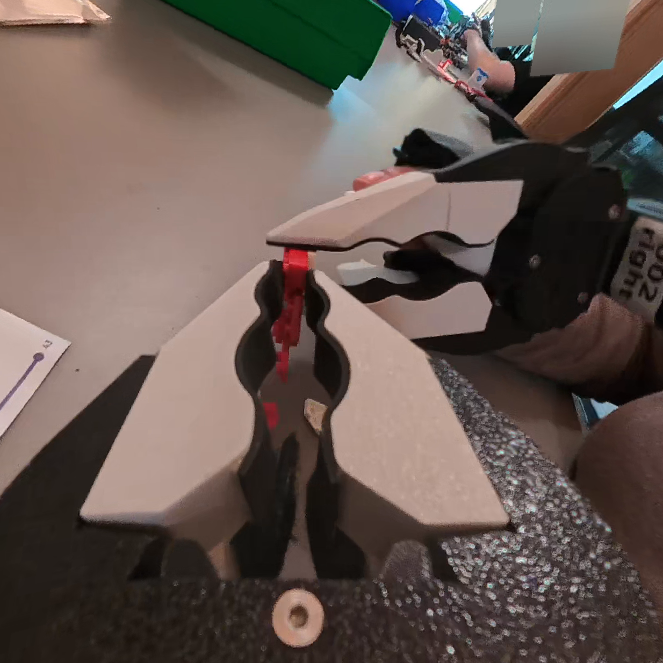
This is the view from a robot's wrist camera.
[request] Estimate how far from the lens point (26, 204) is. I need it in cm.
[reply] 18.4
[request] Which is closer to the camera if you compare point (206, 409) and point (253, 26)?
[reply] point (206, 409)
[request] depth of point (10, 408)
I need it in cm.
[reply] 13.5
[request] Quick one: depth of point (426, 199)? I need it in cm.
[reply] 16.1
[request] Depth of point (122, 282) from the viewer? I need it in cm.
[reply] 19.1
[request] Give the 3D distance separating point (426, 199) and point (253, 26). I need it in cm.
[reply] 42.5
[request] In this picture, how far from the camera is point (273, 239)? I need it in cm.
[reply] 15.4
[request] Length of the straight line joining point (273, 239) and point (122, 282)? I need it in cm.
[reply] 8.5
